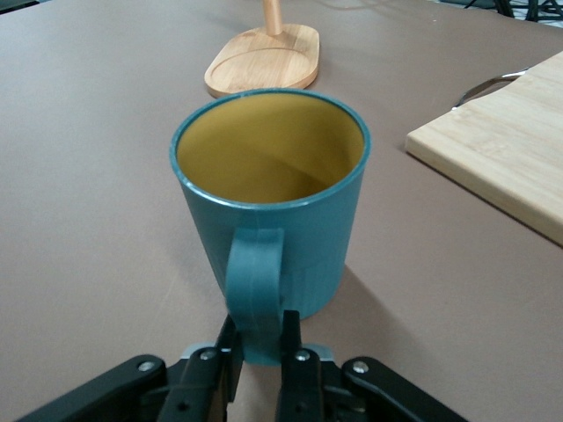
Query: When resizing the outline of the teal handle to match the cup, would a scale factor below 1 be an error?
Result: yes
Query: Would the teal handle lead if the cup and the teal handle got reeled in toward the camera together?
Result: yes
Query: A gripper starting at the camera moves straight at a fixed speed. Which of the teal handle or the cup takes more time to reach?
Result: the cup
Query: Along a one-metre shelf, which could you line up fewer of, end to end: the cup or the teal handle?
Result: the cup
